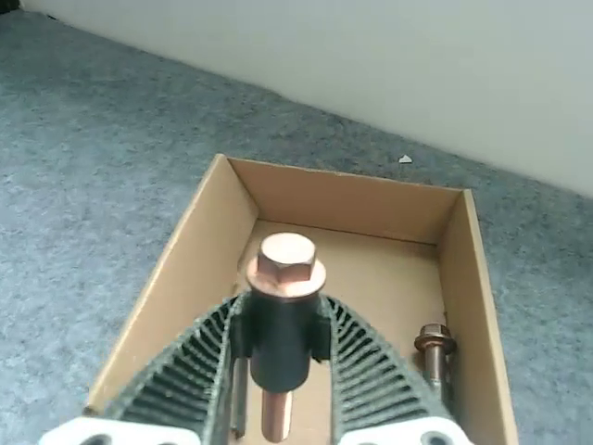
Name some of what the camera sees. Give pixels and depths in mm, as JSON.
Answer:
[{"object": "sleeved bolt", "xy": [281, 348], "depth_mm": 112}, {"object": "box", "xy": [343, 198], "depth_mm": 264}]

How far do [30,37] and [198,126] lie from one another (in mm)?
309

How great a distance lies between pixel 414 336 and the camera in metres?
0.230

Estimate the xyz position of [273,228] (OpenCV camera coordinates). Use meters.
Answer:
(-0.023, 0.004, 0.283)

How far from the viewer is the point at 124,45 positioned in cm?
49.9

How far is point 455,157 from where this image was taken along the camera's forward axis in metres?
0.360

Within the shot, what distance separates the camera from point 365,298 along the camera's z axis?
9.73 inches

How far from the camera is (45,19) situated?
556 mm

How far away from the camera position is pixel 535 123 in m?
0.315

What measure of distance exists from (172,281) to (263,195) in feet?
0.307

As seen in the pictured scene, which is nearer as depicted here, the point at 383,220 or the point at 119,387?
the point at 119,387

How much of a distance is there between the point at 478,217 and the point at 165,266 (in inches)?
8.74

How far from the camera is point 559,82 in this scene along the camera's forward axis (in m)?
0.291

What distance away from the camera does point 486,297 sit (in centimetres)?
19.1

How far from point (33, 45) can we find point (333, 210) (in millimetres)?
454

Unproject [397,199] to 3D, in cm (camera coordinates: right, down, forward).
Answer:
(5.5, -1.4, 25.8)

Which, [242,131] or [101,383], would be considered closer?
[101,383]

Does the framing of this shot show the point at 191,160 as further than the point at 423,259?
Yes
